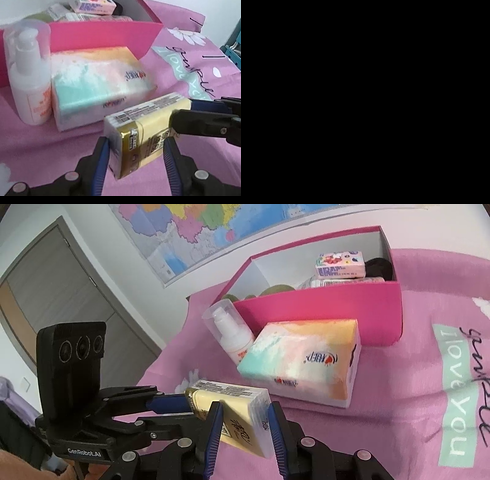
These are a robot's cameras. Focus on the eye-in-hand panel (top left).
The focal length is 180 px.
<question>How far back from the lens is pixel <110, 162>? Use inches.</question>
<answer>5.0</answer>
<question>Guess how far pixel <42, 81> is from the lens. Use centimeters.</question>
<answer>15.7</answer>
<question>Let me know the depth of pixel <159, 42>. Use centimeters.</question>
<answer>40.4</answer>
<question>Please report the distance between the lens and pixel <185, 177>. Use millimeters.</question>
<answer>74</answer>
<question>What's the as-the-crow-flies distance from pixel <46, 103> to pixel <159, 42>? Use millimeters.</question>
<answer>313</answer>
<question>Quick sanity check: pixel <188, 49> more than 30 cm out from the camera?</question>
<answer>Yes.</answer>
